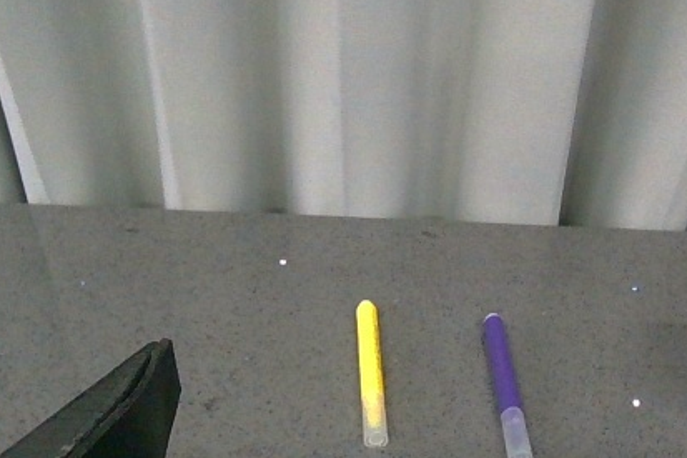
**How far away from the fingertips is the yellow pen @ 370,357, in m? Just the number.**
0.382

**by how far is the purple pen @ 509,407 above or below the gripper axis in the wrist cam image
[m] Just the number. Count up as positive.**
-0.250

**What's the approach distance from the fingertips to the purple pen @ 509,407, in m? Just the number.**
0.243

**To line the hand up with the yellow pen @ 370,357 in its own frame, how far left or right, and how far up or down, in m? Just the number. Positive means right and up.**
(-0.014, -0.248)

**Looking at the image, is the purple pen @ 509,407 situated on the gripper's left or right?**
right

